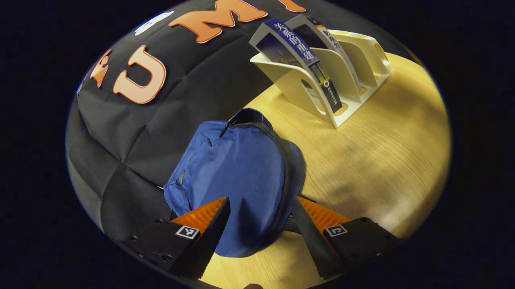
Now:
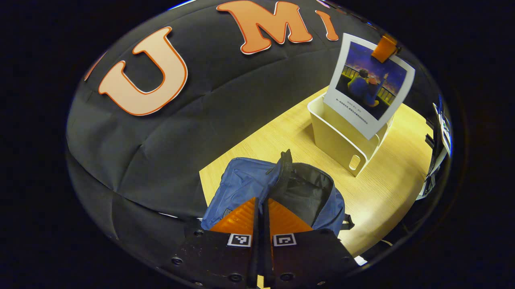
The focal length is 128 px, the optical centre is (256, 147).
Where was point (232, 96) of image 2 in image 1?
[205, 75]
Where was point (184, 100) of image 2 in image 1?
[169, 87]
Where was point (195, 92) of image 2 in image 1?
[174, 79]
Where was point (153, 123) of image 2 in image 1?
[153, 108]
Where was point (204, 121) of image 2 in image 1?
[189, 100]
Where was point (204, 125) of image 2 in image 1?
[189, 103]
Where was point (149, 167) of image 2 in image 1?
[153, 144]
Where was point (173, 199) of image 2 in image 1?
[171, 174]
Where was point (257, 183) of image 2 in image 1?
[210, 142]
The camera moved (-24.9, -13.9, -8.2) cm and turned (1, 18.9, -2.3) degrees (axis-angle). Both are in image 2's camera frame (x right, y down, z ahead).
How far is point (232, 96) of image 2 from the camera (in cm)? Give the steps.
Same point in image 1: (205, 75)
Lens distortion: too large to triangulate
Estimated depth: about 43.3 cm
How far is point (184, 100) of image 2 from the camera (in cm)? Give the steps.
Same point in image 1: (169, 87)
Lens distortion: too large to triangulate
Estimated depth: about 35.6 cm
